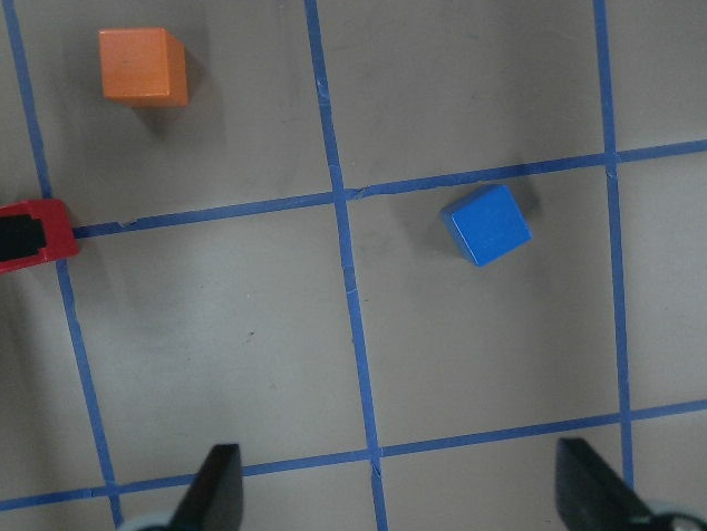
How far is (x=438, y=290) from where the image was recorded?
46.2cm

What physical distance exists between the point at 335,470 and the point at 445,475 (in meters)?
0.104

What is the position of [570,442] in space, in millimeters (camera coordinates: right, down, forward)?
(58, 47, 138)

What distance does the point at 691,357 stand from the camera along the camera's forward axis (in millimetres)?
476

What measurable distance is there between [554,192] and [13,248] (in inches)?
16.13

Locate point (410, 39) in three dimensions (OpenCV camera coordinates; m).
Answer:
(0.048, -0.187, 0.429)

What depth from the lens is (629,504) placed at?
4.33 inches

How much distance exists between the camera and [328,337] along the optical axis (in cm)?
46.6

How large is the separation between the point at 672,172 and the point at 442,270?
219mm

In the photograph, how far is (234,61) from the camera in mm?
429

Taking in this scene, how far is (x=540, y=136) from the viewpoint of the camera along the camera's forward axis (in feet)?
1.455

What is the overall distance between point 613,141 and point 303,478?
411 mm

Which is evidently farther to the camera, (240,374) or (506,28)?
(240,374)

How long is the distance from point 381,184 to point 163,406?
28.0 cm

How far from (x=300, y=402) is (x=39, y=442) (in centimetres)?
24.2

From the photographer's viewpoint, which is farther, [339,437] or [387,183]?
[339,437]

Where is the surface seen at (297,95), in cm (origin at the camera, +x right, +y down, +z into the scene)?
(-4.7, -14.2, 43.4)

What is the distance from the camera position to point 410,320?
465 millimetres

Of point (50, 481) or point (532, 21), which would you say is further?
point (50, 481)

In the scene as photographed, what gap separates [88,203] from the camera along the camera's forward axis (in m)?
0.443

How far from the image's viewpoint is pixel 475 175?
1.467 feet
